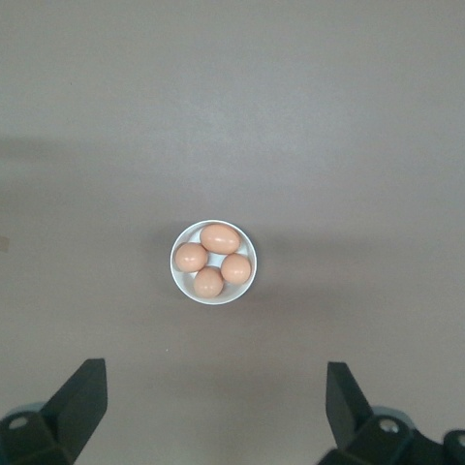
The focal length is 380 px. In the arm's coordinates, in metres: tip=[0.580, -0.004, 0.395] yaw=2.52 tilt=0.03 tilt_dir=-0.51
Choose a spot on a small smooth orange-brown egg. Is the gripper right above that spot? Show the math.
Small smooth orange-brown egg: at (236, 265)
Where the gripper would land: (241, 244)
Error right in the image ≈ -0.006 m
Error up in the image ≈ -0.026 m
Image right, in the arm's axes = (cos(yaw), sin(yaw)) = (cos(2.52), sin(2.52)) = (-0.813, 0.582)
Image up, in the arm's axes = (-sin(yaw), cos(yaw)) = (-0.582, -0.813)
Move = error right × image right + error up × image up = -0.006 × (-0.813, 0.582) + (-0.026) × (-0.582, -0.813) = (0.020, 0.018) m
New position = tip + move = (0.580, -0.004) + (0.020, 0.018) = (0.600, 0.014) m
Length of the move = √(0.020² + 0.018²) = 0.027 m
Lined up (within 0.02 m)? 0.027 ≥ 0.02, so no
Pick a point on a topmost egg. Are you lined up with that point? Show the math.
Topmost egg: at (219, 237)
Where the gripper would land: (241, 244)
Error right in the image ≈ -0.029 m
Error up in the image ≈ 0.013 m
Image right, in the arm's axes = (cos(yaw), sin(yaw)) = (cos(2.52), sin(2.52)) = (-0.813, 0.582)
Image up, in the arm's axes = (-sin(yaw), cos(yaw)) = (-0.582, -0.813)
Move = error right × image right + error up × image up = -0.029 × (-0.813, 0.582) + 0.013 × (-0.582, -0.813) = (0.016, -0.027) m
New position = tip + move = (0.580, -0.004) + (0.016, -0.027) = (0.596, -0.031) m
Length of the move = √(0.016² + (-0.027)²) = 0.031 m
Lined up (within 0.02 m)? 0.031 ≥ 0.02, so no
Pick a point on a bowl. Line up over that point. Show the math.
Bowl: at (185, 280)
Where the gripper would land: (241, 244)
Error right in the image ≈ -0.079 m
Error up in the image ≈ -0.049 m
Image right, in the arm's axes = (cos(yaw), sin(yaw)) = (cos(2.52), sin(2.52)) = (-0.813, 0.582)
Image up, in the arm's axes = (-sin(yaw), cos(yaw)) = (-0.582, -0.813)
Move = error right × image right + error up × image up = -0.079 × (-0.813, 0.582) + (-0.049) × (-0.582, -0.813) = (0.093, -0.006) m
New position = tip + move = (0.580, -0.004) + (0.093, -0.006) = (0.673, -0.010) m
Length of the move = √(0.093² + (-0.006)²) = 0.093 m
Lined up to begin with (within 0.02 m)? 0.093 ≥ 0.02, so no
